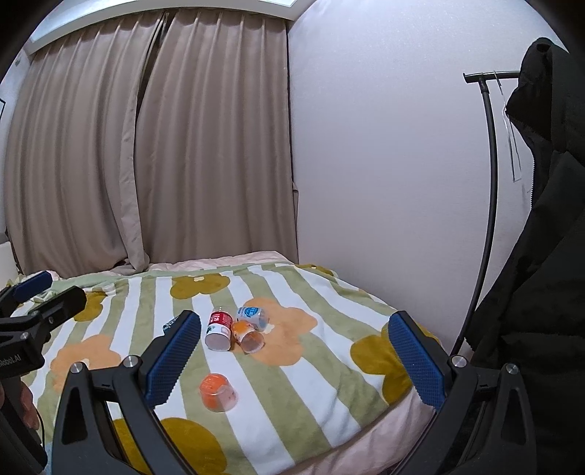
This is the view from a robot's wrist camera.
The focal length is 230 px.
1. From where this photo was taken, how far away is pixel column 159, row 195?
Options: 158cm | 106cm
106cm
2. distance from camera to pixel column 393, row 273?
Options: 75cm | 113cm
75cm
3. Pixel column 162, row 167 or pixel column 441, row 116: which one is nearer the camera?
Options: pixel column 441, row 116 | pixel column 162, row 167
pixel column 441, row 116
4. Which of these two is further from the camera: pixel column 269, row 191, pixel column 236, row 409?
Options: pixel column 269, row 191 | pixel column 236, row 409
pixel column 269, row 191
